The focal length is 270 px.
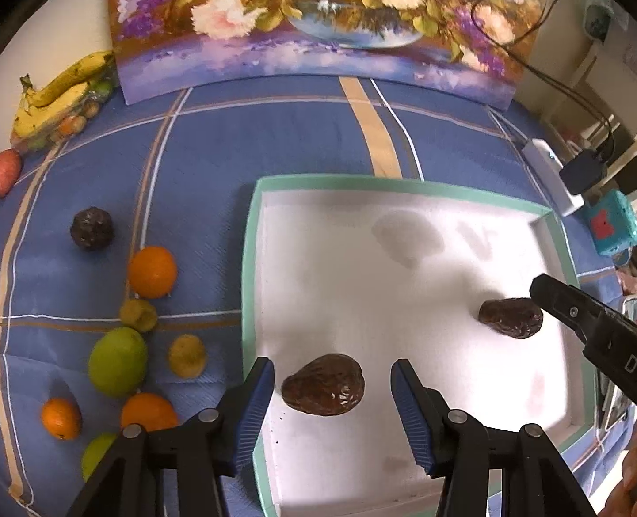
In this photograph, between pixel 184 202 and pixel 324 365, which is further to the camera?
pixel 184 202

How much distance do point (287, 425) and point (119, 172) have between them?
10.45 inches

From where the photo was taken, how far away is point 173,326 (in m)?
0.157

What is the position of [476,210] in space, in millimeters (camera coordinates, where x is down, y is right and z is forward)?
(-47, 141, 212)

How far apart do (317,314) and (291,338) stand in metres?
0.022

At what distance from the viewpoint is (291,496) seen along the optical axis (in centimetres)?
11.7

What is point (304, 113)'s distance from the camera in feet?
0.812

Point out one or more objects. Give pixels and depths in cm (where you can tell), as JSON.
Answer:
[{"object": "dark passion fruit", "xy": [92, 234]}, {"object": "green mango", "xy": [117, 361], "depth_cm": 11.4}, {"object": "large flower painting", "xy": [316, 29]}, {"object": "wide white tray", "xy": [249, 263], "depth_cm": 15.0}, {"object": "table", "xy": [281, 126], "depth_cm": 23.6}]

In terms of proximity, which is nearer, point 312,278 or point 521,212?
point 312,278

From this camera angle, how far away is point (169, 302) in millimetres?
163

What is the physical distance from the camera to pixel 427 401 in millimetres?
76

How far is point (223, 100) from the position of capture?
0.255 metres

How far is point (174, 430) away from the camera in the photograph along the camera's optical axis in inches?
2.47

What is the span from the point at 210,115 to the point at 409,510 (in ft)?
1.244

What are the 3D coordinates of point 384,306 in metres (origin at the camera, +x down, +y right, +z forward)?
(0.031, 0.044, 0.174)

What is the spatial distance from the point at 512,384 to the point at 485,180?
202 mm

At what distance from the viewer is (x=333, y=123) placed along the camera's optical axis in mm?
242

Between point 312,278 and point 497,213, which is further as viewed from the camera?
point 497,213
